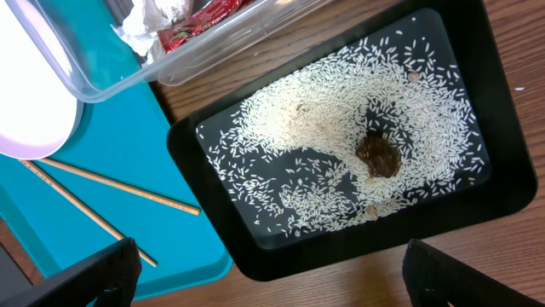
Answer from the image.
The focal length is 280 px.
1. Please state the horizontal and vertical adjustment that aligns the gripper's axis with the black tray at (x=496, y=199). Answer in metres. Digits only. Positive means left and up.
-0.200, -0.067
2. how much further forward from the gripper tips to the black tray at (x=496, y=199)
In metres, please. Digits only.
0.133
